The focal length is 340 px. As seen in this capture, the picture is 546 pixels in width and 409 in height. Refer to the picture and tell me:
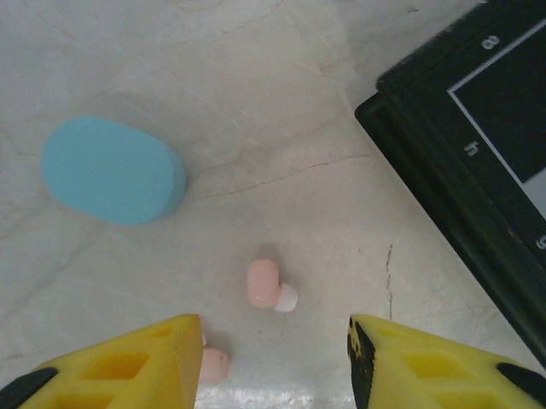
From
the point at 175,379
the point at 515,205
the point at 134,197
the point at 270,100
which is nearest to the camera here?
the point at 175,379

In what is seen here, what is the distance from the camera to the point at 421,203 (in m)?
0.153

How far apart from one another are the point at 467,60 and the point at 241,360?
0.155 metres

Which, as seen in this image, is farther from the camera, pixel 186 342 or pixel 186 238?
pixel 186 238

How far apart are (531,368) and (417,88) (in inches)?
5.49

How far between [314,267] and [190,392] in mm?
87

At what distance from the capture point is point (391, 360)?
6.5 cm

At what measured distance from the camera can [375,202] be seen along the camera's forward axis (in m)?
0.156

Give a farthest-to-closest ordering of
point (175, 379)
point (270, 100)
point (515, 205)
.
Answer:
point (270, 100), point (515, 205), point (175, 379)

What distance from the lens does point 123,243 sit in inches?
6.42

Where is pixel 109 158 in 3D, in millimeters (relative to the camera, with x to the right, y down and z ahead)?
(-66, -19, 138)

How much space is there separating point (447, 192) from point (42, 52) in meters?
0.196

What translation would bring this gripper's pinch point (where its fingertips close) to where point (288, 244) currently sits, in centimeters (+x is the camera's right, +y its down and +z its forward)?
(0.8, -1.7, 6.6)

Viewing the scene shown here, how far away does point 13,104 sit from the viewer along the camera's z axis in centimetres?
16.6

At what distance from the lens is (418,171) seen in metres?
0.147

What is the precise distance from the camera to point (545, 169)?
0.367ft

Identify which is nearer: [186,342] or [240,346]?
[186,342]

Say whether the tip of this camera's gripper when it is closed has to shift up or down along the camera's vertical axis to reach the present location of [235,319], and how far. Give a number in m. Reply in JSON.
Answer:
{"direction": "down", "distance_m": 0.019}

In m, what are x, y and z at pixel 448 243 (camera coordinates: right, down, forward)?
(0.083, 0.017, 0.154)

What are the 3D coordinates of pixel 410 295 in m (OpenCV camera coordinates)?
(0.066, 0.042, 0.155)

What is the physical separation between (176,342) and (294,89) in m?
0.124

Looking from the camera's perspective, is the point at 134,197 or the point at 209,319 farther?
the point at 209,319

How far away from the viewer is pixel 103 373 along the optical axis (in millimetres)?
69

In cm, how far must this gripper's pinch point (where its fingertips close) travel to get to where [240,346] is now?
7.6

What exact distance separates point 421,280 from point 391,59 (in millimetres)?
104

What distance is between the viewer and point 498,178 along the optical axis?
0.113 meters

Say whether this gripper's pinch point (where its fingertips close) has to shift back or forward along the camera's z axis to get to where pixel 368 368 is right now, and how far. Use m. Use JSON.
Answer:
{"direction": "back", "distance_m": 0.017}
